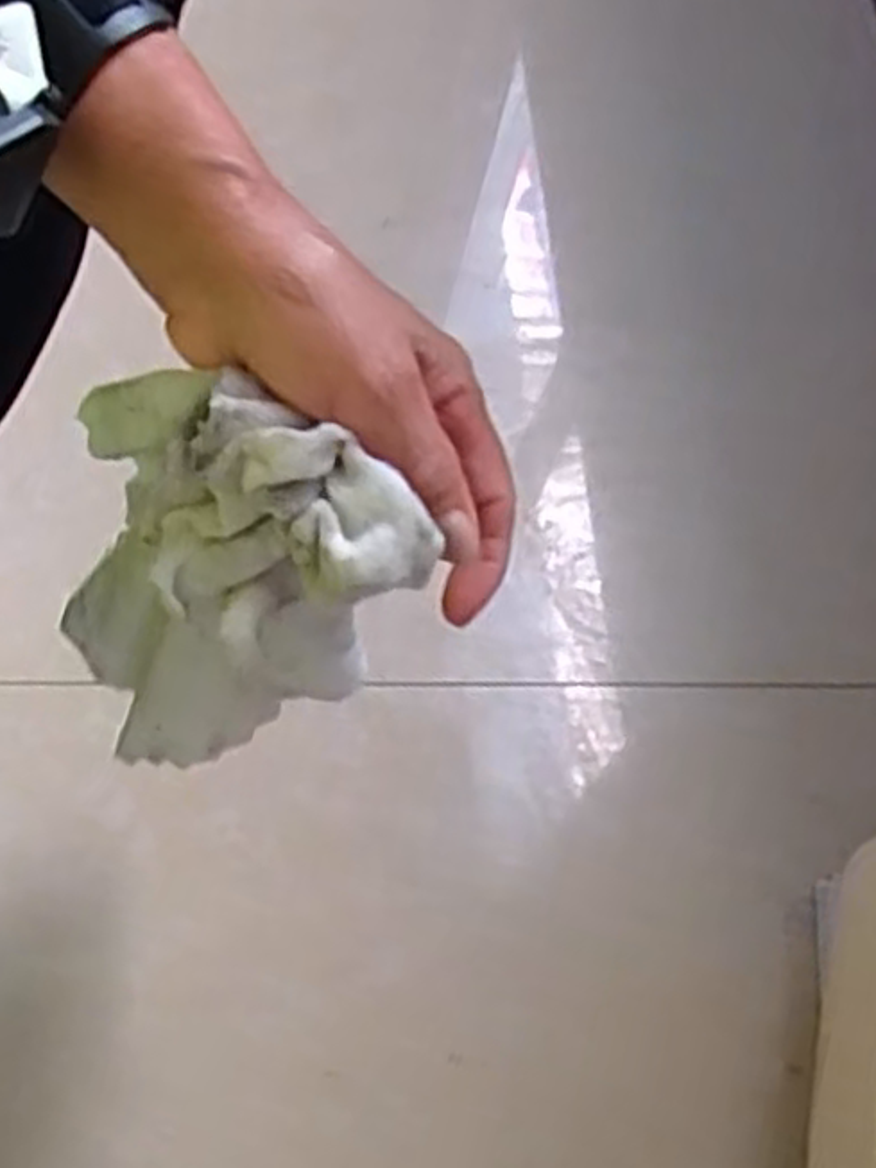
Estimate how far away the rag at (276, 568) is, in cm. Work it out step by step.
Edge pixels: (190, 368), (190, 768)
Physical size ~ 12.9 cm
Apparent size = 768 - 368 = 400 px
Focal length ~ 1210 px
Depth = focal length * physical size / apparent size = 1210 * 12.9 / 400 = 39.0 cm
